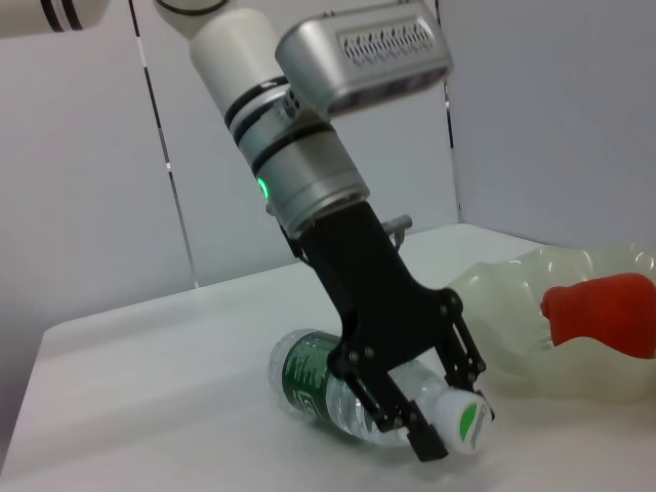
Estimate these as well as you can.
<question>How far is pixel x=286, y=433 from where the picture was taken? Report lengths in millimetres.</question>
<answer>448 mm.</answer>
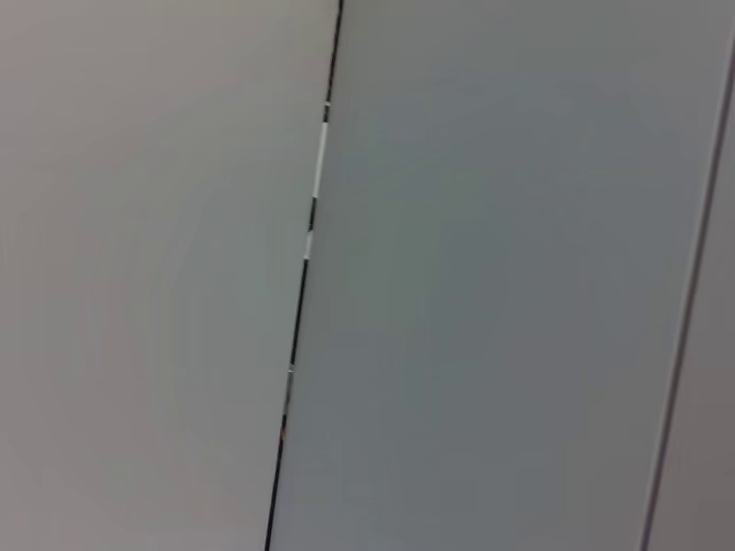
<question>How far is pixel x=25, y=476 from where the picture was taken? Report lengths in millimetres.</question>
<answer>611 mm.</answer>
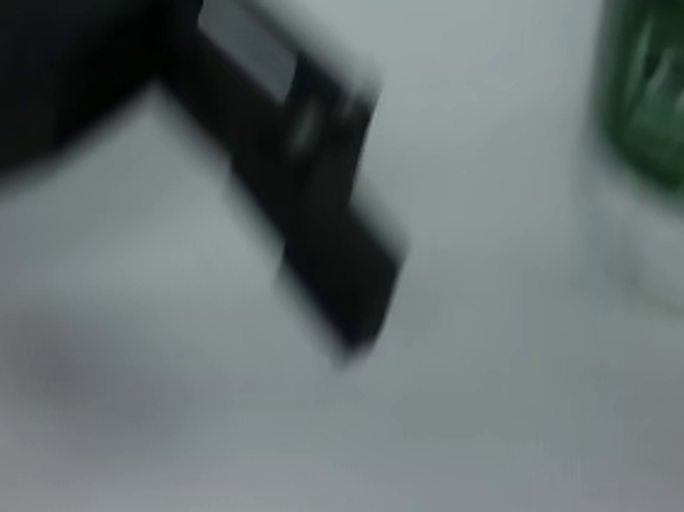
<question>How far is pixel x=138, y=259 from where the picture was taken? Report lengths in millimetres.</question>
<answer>340 mm.</answer>
